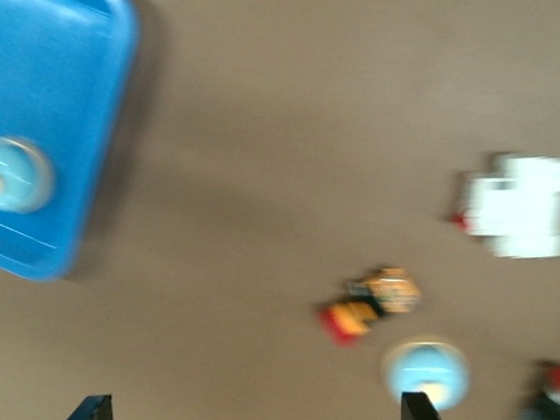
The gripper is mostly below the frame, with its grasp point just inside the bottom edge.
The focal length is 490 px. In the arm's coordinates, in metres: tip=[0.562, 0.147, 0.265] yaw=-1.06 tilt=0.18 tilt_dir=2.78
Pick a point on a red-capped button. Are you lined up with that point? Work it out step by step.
Red-capped button: pixel (558, 405)
Going straight down, the gripper lands at: (314, 222)
Offset right in the image ≈ 0.205 m
Offset up in the image ≈ -0.147 m
Image right, in the arm's axes = (cos(yaw), sin(yaw)) = (cos(-1.06), sin(-1.06)) = (0.489, -0.872)
Image up, in the arm's axes = (-sin(yaw), cos(yaw)) = (0.872, 0.489)
Move = offset right · image right + offset up · image up = 0.205 · (0.489, -0.872) + (-0.147) · (0.872, 0.489) = (-0.028, -0.251) m
New position = tip + move = (0.562, 0.147) + (-0.028, -0.251) = (0.534, -0.104) m
Distance to move = √((-0.028)² + (-0.251)²) = 0.253 m
Lined up (within 0.02 m)? 0.253 ≥ 0.02, so no
